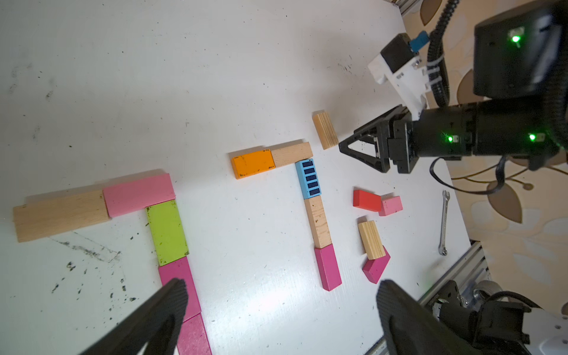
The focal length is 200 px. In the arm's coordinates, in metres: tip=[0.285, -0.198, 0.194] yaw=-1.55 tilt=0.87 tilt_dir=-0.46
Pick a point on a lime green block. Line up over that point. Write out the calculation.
Lime green block: at (167, 231)
Going straight down, the gripper lands at: (214, 257)
Offset right in the image ~ -0.053 m
Offset up in the image ~ 0.028 m
Image right, in the arm's axes = (cos(yaw), sin(yaw)) = (cos(-1.55), sin(-1.55)) = (0.021, -1.000)
Image up, in the arm's axes = (-sin(yaw), cos(yaw)) = (1.000, 0.021)
Move = offset right * image right + offset up * image up = -0.053 * (0.021, -1.000) + 0.028 * (1.000, 0.021) = (0.027, 0.054) m
Goal = tip + move = (0.285, -0.198) + (0.027, 0.054) = (0.312, -0.144) m
Length of the move = sqrt(0.027**2 + 0.054**2) = 0.060 m
Lined up already (within 0.02 m)? 0.060 >= 0.02, so no
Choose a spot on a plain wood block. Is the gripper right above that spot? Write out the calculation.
Plain wood block: at (61, 215)
Going straight down, the gripper lands at: (214, 257)
Offset right in the image ~ -0.139 m
Offset up in the image ~ 0.041 m
Image right, in the arm's axes = (cos(yaw), sin(yaw)) = (cos(-1.55), sin(-1.55)) = (0.021, -1.000)
Image up, in the arm's axes = (-sin(yaw), cos(yaw)) = (1.000, 0.021)
Move = offset right * image right + offset up * image up = -0.139 * (0.021, -1.000) + 0.041 * (1.000, 0.021) = (0.038, 0.140) m
Goal = tip + move = (0.285, -0.198) + (0.038, 0.140) = (0.323, -0.058) m
Length of the move = sqrt(0.038**2 + 0.140**2) = 0.145 m
Lined up (within 0.02 m)? 0.145 >= 0.02, so no
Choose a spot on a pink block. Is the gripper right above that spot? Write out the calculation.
Pink block: at (138, 194)
Going straight down, the gripper lands at: (214, 257)
Offset right in the image ~ -0.085 m
Offset up in the image ~ 0.064 m
Image right, in the arm's axes = (cos(yaw), sin(yaw)) = (cos(-1.55), sin(-1.55)) = (0.021, -1.000)
Image up, in the arm's axes = (-sin(yaw), cos(yaw)) = (1.000, 0.021)
Move = offset right * image right + offset up * image up = -0.085 * (0.021, -1.000) + 0.064 * (1.000, 0.021) = (0.062, 0.086) m
Goal = tip + move = (0.285, -0.198) + (0.062, 0.086) = (0.347, -0.112) m
Length of the move = sqrt(0.062**2 + 0.086**2) = 0.106 m
Lined up (within 0.02 m)? 0.106 >= 0.02, so no
